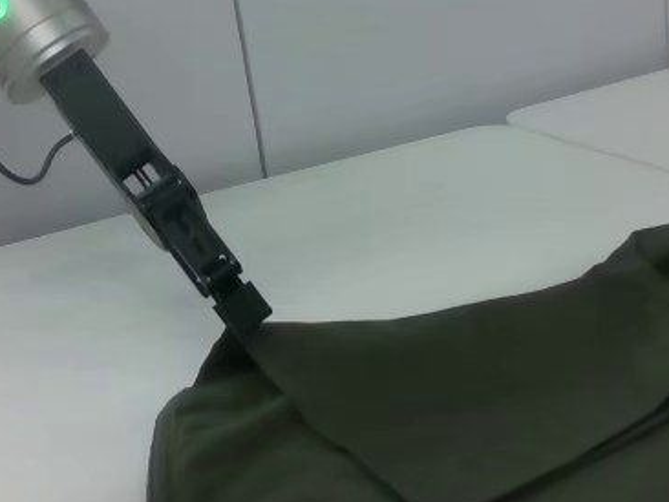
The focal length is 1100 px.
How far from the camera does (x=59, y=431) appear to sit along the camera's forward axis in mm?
513

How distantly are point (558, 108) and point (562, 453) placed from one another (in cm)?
54.4

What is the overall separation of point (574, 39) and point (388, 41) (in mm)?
178

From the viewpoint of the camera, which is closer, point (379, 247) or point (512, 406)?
point (512, 406)

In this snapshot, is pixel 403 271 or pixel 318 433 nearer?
pixel 318 433

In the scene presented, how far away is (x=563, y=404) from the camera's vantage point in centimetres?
46.6

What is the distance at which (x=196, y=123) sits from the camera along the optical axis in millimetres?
859

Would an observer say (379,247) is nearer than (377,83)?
Yes

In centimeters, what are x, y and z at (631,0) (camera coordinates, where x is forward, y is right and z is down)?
(97.9, 25.9, -21.9)

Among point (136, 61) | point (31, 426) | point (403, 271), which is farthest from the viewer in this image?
point (136, 61)

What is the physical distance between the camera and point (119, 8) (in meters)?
0.81

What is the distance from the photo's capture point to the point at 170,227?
53.0 cm

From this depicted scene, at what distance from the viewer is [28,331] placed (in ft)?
2.08

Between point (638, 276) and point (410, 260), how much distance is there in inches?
5.60

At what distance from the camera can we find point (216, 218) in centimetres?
78.5

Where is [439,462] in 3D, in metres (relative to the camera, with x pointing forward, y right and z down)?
(0.436, 0.041, 0.082)

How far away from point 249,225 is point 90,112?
253mm

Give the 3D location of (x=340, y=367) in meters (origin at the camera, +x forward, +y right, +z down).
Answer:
(0.511, 0.003, 0.054)

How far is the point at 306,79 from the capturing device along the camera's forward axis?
884 millimetres

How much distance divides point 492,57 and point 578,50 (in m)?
0.08

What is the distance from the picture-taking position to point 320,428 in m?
0.47

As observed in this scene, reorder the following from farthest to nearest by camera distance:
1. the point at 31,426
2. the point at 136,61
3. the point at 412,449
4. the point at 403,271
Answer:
1. the point at 136,61
2. the point at 403,271
3. the point at 31,426
4. the point at 412,449

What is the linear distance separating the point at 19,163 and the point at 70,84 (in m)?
0.32
